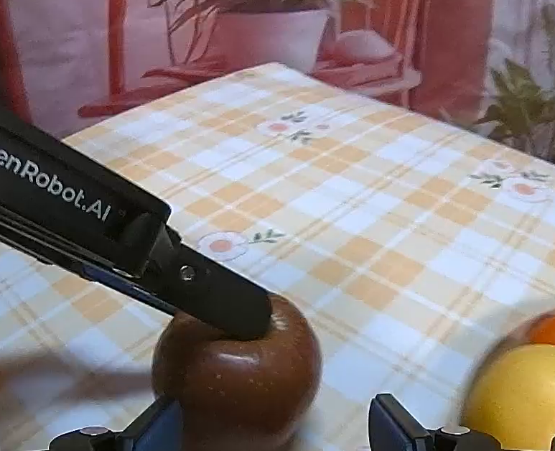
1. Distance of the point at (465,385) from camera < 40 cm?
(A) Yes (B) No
A
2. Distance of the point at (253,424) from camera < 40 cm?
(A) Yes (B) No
A
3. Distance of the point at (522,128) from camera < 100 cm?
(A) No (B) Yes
B
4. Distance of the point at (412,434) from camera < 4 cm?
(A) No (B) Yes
A
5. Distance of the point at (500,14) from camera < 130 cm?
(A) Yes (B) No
A
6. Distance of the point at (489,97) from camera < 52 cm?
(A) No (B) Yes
A
